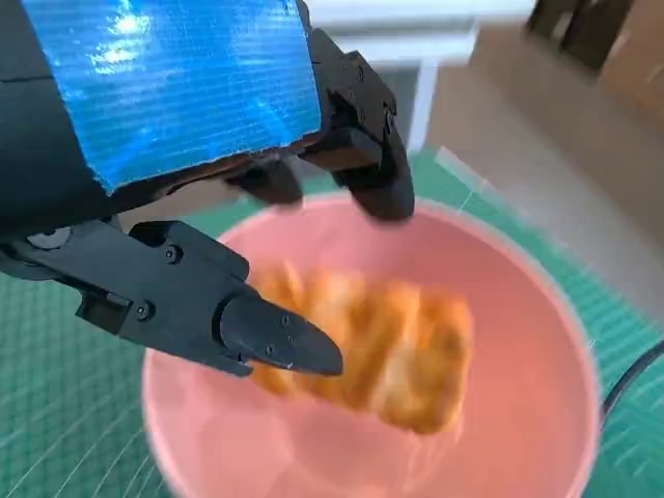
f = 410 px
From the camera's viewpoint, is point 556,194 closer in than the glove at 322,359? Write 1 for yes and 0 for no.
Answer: glove not found
Where in the image do you see a bowl, and how far from the camera (in feet)?
Answer: 542,387, 0.6 ft
What distance is point 634,222 from the camera at? Measure in feet.
Answer: approx. 4.6 ft
Does the camera see point 645,48 from a shorter distance than point 549,64? Write 1 for yes and 0 for no.
Answer: 1
